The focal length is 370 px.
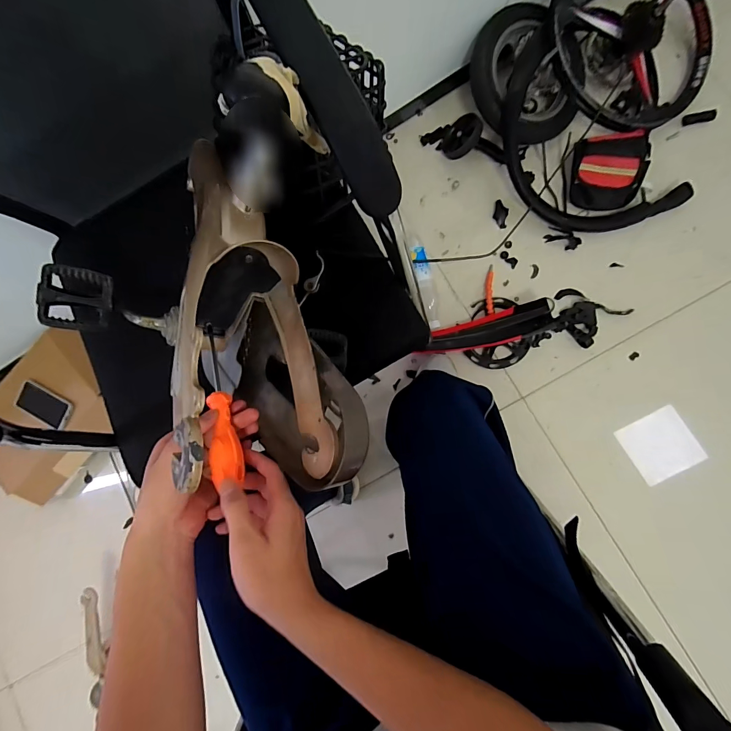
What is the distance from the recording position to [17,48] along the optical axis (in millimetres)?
454

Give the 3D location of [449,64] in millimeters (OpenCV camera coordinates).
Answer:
(212, -754, 921)

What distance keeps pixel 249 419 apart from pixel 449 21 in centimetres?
103.3

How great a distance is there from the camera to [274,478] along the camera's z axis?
1.138 feet

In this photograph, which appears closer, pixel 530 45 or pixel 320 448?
pixel 320 448

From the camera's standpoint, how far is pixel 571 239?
89.3 cm

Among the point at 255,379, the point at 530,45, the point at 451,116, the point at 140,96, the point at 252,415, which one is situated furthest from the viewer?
the point at 451,116

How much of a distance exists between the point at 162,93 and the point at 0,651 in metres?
1.54

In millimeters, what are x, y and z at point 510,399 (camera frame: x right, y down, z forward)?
(352, 84, 892)

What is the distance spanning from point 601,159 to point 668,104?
0.713 ft

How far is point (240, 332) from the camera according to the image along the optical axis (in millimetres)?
446

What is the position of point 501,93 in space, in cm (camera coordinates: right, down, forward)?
(32.3, -64.6, 87.2)

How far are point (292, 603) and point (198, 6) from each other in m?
0.71

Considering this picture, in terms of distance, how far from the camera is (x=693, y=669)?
30.77 inches

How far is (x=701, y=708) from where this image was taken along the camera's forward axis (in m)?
0.28

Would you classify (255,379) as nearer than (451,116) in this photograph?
Yes

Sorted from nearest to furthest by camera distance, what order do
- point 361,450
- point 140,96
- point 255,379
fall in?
1. point 361,450
2. point 255,379
3. point 140,96

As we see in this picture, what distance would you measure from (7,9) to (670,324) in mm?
1214

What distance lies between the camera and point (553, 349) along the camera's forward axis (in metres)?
0.89

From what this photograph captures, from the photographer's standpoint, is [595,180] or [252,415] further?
[595,180]

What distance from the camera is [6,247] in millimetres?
852

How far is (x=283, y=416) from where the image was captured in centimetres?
41.8

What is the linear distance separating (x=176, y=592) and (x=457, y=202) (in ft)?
3.22
